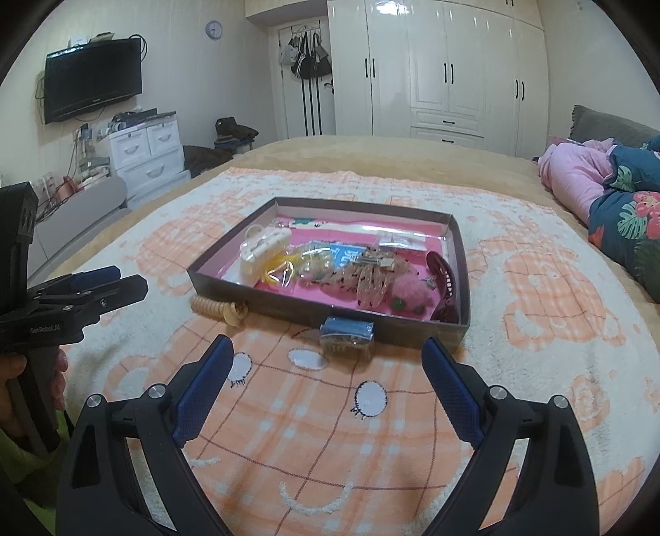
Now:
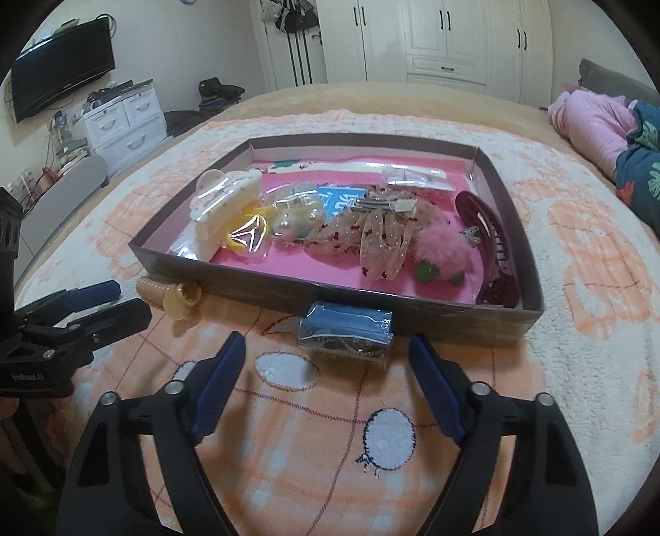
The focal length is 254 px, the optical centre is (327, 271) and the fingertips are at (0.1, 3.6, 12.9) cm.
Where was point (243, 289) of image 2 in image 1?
[277, 308]
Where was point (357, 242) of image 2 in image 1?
[355, 284]
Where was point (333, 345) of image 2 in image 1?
[339, 340]
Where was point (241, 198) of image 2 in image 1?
[276, 248]
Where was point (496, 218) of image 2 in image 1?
[452, 270]
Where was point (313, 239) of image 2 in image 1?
[326, 281]
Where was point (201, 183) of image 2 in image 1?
[247, 234]
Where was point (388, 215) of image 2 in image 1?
[375, 268]
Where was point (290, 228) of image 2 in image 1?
[310, 272]
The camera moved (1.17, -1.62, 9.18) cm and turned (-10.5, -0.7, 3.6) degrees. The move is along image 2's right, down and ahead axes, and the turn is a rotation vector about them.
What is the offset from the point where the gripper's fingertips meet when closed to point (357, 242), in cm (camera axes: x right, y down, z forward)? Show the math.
Match in image 1: (355, 284)
Lens distortion: small
Without the rotation = (355, 284) rotated by (10.5, 0.7, -3.6) degrees = (358, 235)
Shift in y = 235 - 242 = -7 px, too small to triangulate
Depth by eye ~ 16.6 cm
Right of the camera = (x - centre x) * depth / focal length = (357 - 327) * 16.6 / 254 = 2.0 cm
Down from the camera = (y - centre y) * depth / focal length = (242 - 271) * 16.6 / 254 = -1.9 cm
From the fingertips = (right, down, depth) - fingertips = (2.0, -1.9, 16.6) - (0.1, 3.6, 12.9) = (1.9, -5.5, 3.7) cm
If I closed now, would that point be between the fingertips? no
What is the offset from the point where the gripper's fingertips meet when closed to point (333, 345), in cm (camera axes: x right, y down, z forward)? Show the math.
Match in image 1: (339, 340)
Lens distortion: small
Without the rotation = (339, 340) rotated by (10.5, 0.7, -3.6) degrees = (344, 291)
Shift in y = 291 - 345 = -54 px
Pixels from centre = 291 - 271 = 20 px
Depth = (focal length * move down - pixels from centre * move ahead) / shift = (254 * (-1.62) - 20 * 9.18) / (-54) = (-411.48 - 183.6) / (-54) = -595.08 / (-54) = 11.0 cm
Right of the camera = (x - centre x) * depth / focal length = (333 - 327) * 11.0 / 254 = 0.3 cm
Down from the camera = (y - centre y) * depth / focal length = (345 - 271) * 11.0 / 254 = 3.2 cm
From the fingertips = (right, down, depth) - fingertips = (0.3, 3.2, 11.0) - (0.1, 3.6, 12.9) = (0.2, -0.4, -1.9) cm
If I closed now, would that point be between the fingertips? yes
